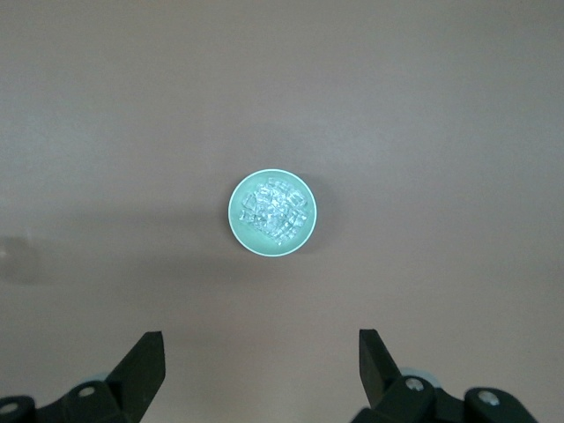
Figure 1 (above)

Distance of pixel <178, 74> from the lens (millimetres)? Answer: 542 mm
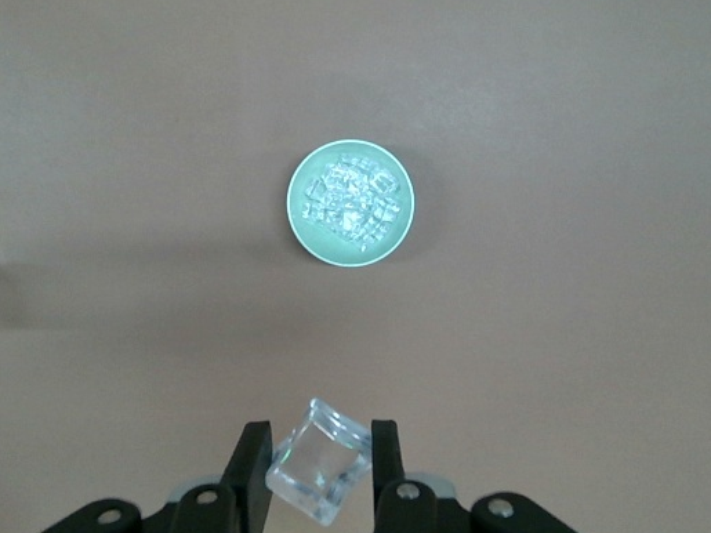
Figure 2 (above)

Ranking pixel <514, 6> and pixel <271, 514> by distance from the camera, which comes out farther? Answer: pixel <271, 514>
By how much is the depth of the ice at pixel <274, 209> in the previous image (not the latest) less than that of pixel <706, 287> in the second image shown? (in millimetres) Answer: 83 mm
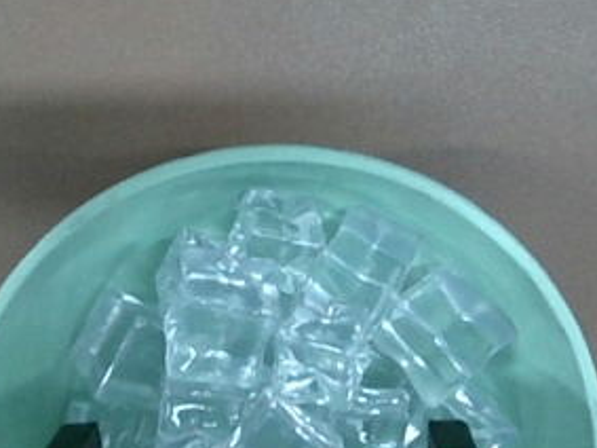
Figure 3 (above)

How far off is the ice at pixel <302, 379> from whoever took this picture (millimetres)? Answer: 192 mm
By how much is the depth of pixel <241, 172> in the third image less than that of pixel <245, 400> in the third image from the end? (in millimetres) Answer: 436 mm
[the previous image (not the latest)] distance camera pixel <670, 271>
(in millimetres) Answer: 624 mm
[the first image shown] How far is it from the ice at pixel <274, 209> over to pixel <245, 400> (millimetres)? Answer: 352 mm
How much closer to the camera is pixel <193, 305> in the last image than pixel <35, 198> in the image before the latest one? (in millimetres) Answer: 422 mm
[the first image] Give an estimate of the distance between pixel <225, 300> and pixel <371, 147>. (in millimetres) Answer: 356 mm
